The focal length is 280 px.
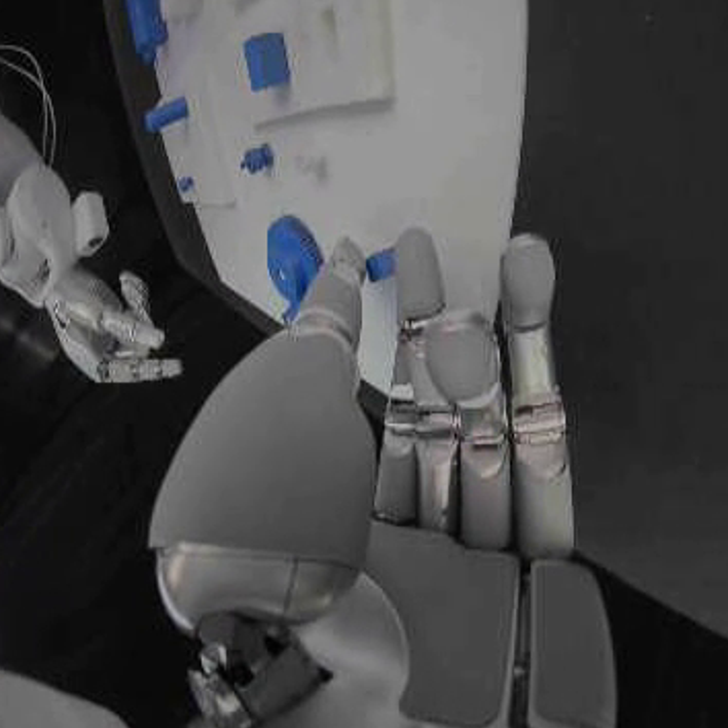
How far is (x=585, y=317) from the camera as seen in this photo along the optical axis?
98 millimetres

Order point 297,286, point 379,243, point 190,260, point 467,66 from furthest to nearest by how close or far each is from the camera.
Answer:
1. point 190,260
2. point 297,286
3. point 379,243
4. point 467,66

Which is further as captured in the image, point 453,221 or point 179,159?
point 179,159

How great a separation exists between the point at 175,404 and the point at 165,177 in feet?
2.284

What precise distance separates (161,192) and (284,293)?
48.2 cm

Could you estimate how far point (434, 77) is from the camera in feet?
0.275

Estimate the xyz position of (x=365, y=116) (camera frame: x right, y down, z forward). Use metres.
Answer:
(0.000, -0.093, 0.111)

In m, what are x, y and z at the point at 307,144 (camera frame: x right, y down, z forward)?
(-0.033, -0.102, 0.142)

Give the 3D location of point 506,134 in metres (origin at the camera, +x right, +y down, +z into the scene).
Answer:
(0.052, -0.067, 0.081)

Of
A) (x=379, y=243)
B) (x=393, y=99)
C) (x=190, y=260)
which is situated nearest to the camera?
(x=393, y=99)

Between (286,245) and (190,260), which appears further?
(190,260)

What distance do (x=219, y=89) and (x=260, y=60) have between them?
0.347 ft

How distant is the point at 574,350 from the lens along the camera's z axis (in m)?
0.109

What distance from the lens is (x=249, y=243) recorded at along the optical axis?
10.20 inches

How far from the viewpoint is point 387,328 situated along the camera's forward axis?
0.185 metres

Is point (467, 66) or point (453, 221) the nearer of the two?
point (467, 66)

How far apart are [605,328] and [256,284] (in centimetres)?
31.8

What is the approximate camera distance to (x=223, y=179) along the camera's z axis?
21.3 cm

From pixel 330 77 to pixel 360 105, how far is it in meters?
0.018

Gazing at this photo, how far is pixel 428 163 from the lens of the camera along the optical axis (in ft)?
0.351

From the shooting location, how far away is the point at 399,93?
0.096m

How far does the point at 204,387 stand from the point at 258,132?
90.6 centimetres

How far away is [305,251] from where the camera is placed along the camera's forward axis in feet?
0.585
